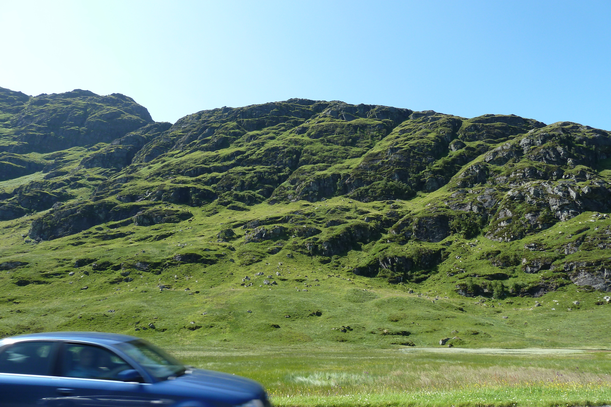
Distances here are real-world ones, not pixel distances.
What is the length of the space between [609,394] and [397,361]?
22.7 metres

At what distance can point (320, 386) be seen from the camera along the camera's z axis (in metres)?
19.6

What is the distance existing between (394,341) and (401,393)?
210ft

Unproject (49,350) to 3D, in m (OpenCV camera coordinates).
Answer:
(-6.09, 3.49, 7.95)

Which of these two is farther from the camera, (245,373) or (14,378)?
(245,373)

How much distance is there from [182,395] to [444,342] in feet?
252

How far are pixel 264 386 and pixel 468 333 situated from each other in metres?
70.0

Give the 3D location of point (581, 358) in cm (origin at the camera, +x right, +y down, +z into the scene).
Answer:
(3320, 1870, 4025)

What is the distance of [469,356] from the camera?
42.3 meters

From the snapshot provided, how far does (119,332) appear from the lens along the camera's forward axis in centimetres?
7781

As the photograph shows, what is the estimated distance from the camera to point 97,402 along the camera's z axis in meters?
7.29

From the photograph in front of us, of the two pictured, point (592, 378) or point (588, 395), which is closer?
point (588, 395)

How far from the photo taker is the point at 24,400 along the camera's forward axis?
745 centimetres

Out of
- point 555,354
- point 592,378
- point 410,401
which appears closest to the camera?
point 410,401

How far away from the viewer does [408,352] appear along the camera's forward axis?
55.0 m

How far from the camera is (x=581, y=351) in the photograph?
2124 inches

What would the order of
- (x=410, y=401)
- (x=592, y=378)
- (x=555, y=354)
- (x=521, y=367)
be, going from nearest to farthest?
(x=410, y=401) < (x=592, y=378) < (x=521, y=367) < (x=555, y=354)

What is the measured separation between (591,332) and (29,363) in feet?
321

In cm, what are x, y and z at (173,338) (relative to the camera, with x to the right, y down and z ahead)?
(-3014, 3078, 7631)

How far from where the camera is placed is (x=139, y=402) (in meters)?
7.22

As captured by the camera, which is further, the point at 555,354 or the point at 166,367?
the point at 555,354

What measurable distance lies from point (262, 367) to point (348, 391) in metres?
14.9

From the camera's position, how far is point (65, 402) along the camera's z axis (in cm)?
735
